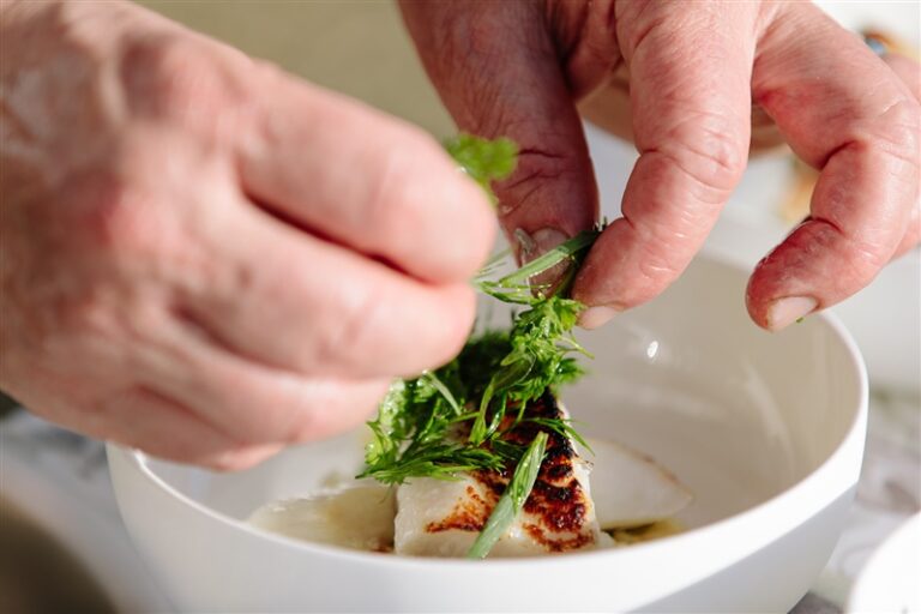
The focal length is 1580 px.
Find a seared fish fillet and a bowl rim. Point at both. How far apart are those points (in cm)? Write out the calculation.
Seared fish fillet: pixel (481, 491), depth ≈ 36.5 cm
Bowl rim: pixel (712, 533), depth ≈ 31.3 cm
Gap across the image ≈ 4.5 cm
Depth gap = 36.5 − 31.3 = 5.2 cm
Distance = √(gap across the image² + depth gap²) = √(4.5² + 5.2²) = 6.9 cm
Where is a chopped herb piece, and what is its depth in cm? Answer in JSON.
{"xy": [511, 499], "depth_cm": 35.5}
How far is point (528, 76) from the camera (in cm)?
44.0
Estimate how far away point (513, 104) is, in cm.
43.4
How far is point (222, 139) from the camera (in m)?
0.262
